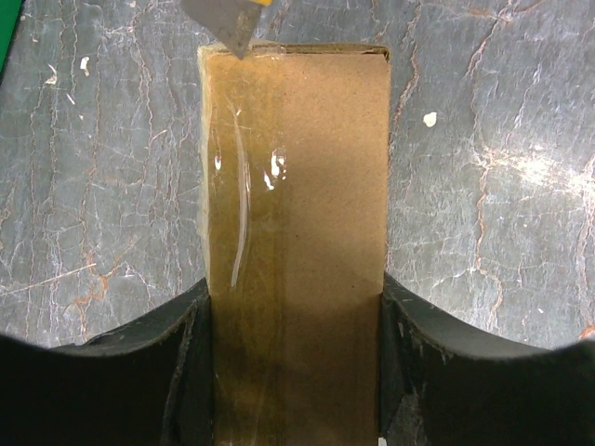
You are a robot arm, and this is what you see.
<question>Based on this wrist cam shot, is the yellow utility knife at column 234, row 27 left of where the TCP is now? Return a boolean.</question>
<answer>True</answer>
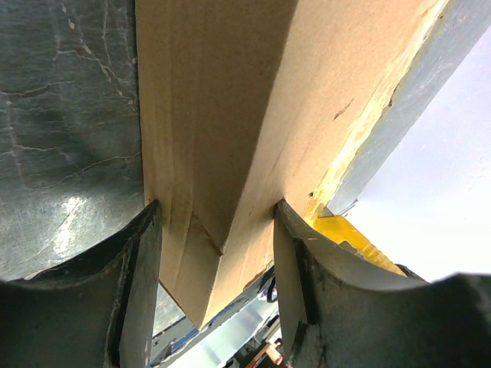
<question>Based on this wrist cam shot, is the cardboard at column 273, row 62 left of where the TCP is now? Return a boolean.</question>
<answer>False</answer>
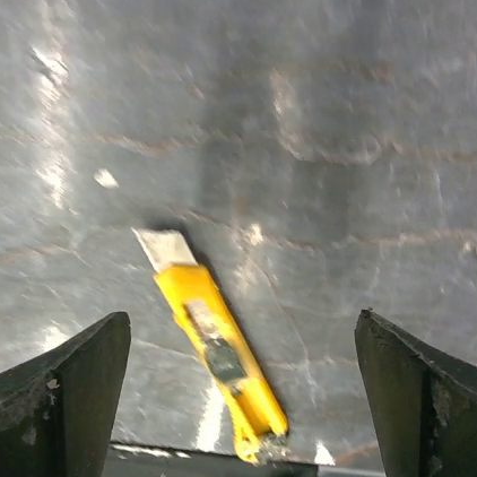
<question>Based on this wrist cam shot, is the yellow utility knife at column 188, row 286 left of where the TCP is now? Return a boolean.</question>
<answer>True</answer>
